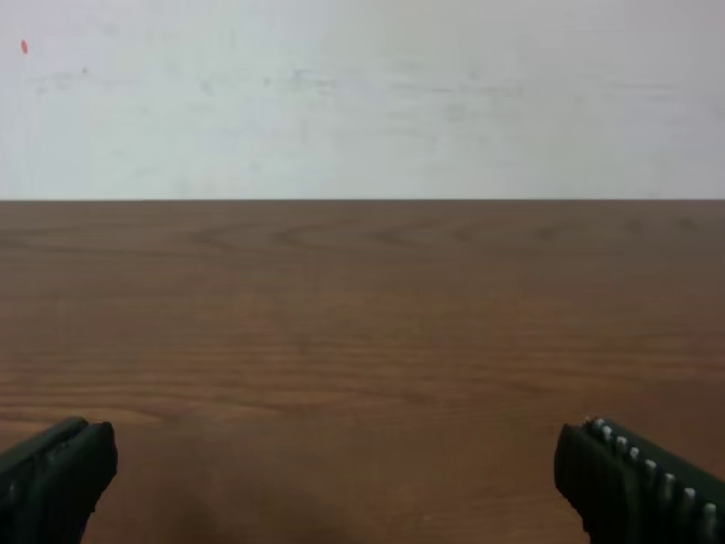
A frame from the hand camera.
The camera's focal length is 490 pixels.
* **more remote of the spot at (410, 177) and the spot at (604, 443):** The spot at (410, 177).
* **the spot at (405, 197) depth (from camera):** 65 centimeters.
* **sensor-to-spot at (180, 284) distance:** 43 centimeters.
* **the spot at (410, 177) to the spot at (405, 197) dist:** 3 centimeters.
